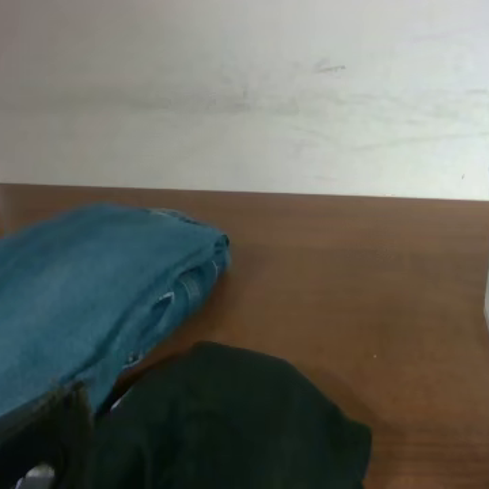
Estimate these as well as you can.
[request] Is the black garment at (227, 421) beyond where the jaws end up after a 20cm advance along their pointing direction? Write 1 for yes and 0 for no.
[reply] 0
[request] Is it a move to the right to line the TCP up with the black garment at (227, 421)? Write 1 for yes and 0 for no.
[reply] 0
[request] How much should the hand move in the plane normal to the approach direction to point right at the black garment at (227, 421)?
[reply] 4.6cm to the left and 12.7cm down
